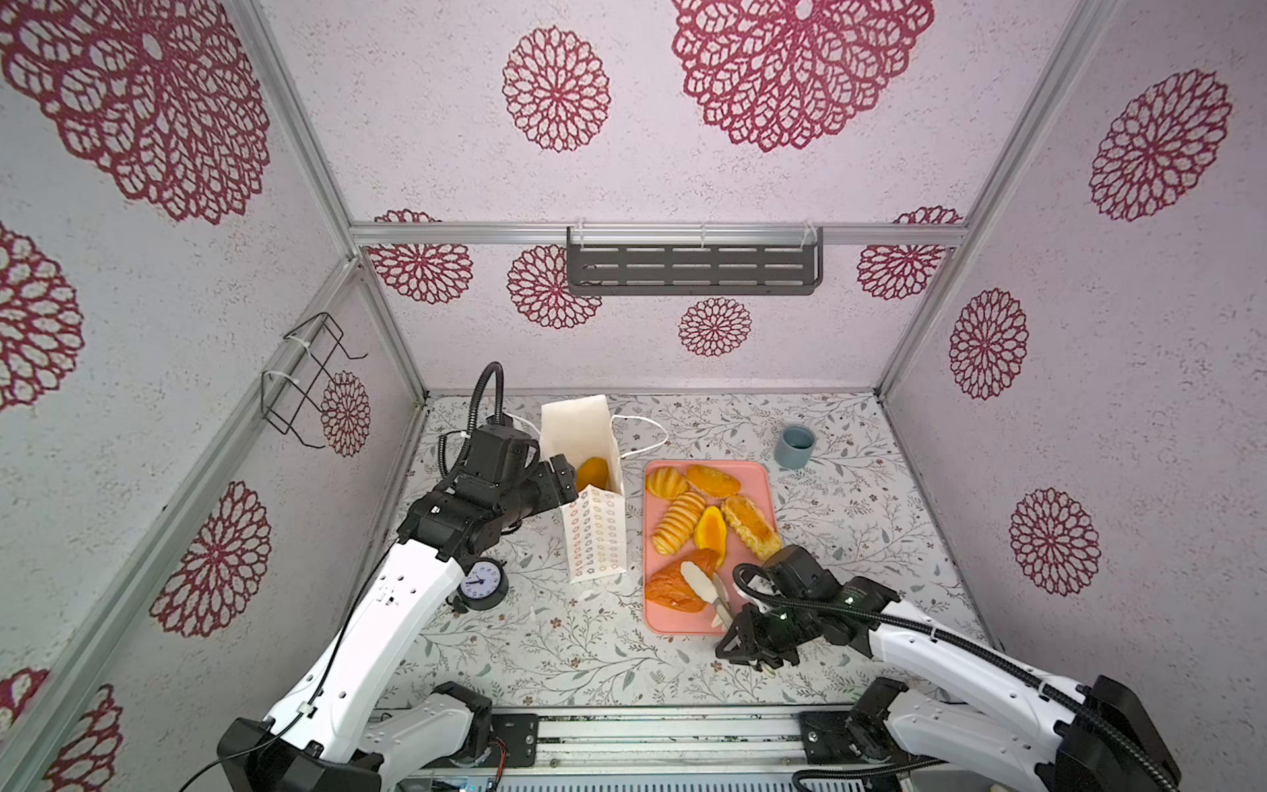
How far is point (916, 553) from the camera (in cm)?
96.2
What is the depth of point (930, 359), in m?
1.113
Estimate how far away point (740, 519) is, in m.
0.963
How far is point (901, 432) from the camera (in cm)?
122.7
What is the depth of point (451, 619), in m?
0.878
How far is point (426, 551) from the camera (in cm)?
47.6
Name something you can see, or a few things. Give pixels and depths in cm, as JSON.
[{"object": "aluminium base rail", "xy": [827, 738], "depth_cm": 75.0}, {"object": "round scored fake bun", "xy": [666, 482], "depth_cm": 101.8}, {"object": "oval golden fake bread", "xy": [709, 482], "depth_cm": 101.2}, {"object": "grey-blue cup", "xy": [794, 449], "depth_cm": 104.5}]
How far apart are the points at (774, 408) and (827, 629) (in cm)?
69.5
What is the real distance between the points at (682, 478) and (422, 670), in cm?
58.6
